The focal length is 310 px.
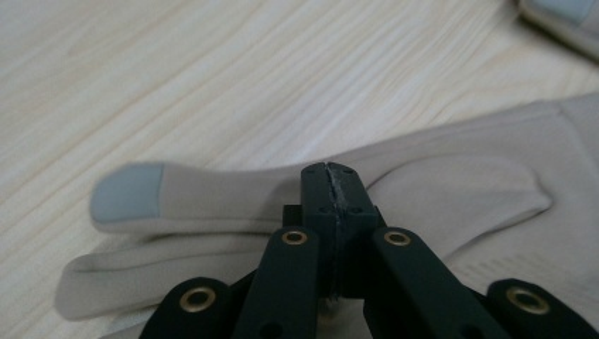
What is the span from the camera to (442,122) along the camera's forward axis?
5.44 inches

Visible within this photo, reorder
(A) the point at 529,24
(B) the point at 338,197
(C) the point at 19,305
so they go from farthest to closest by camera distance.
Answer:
(A) the point at 529,24 > (C) the point at 19,305 > (B) the point at 338,197

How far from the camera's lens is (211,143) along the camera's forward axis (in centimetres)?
13.6

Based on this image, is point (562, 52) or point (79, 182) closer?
point (79, 182)

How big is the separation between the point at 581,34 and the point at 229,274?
185mm

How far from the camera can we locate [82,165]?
13.4 centimetres

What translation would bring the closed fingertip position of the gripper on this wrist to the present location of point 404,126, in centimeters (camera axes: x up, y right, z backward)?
(2.7, 3.8, -2.4)

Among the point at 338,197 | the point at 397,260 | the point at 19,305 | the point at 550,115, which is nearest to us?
the point at 397,260

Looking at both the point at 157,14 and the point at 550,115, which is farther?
the point at 157,14

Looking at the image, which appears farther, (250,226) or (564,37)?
(564,37)

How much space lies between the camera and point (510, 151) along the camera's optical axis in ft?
0.386

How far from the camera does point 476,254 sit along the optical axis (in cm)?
9.8

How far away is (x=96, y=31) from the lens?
16.4 cm

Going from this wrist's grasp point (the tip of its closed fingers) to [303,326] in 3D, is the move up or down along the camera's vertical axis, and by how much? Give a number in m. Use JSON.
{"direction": "down", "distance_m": 0.017}

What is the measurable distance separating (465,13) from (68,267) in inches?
8.43

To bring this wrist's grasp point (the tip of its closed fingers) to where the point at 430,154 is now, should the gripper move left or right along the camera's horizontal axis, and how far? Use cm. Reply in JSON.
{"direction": "right", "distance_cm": 4.3}

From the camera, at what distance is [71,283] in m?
0.091

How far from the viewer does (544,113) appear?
0.456ft

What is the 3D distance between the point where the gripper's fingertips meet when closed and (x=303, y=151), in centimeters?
2.6

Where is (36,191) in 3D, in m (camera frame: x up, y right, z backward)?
(-0.009, -0.113, -0.130)

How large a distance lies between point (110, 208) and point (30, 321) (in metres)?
0.056

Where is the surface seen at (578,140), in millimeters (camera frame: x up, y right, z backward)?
(12, 117, -128)

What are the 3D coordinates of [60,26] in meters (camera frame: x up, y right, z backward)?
(0.079, -0.131, -0.167)

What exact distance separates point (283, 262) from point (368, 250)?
0.91 inches

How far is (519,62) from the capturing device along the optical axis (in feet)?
0.497

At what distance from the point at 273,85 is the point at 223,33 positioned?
1.74 inches

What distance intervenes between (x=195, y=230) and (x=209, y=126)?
0.186 ft
